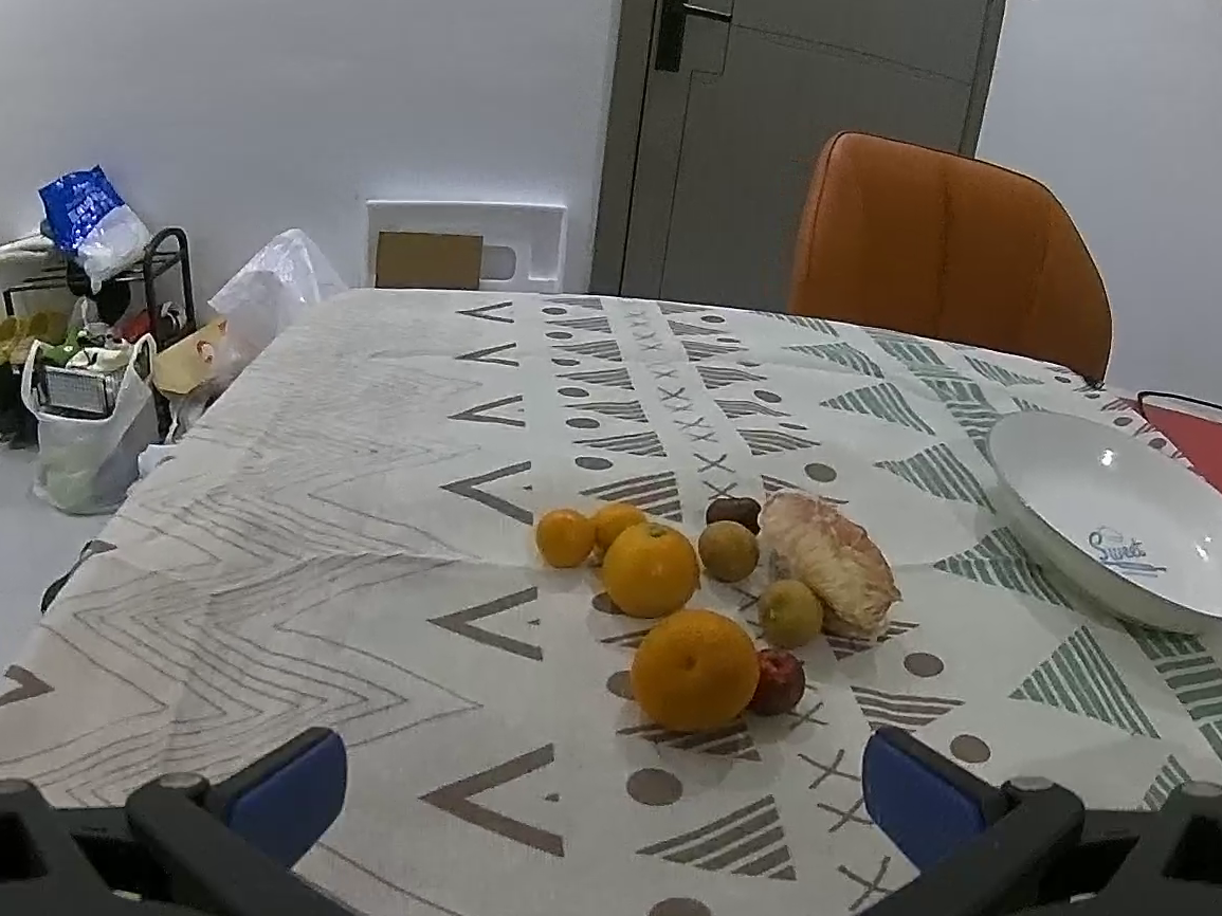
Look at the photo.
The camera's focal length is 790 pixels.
Would the large orange make it through a 6 centimetres-wide passage? (Y/N)
Y

depth from camera for the patterned tablecloth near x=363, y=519
(in cm)
34.2 centimetres

Out of the rack and the small red fruit, which is closer in?
The small red fruit

What distance is the large orange from the camera at? (in cm)
25.4 centimetres

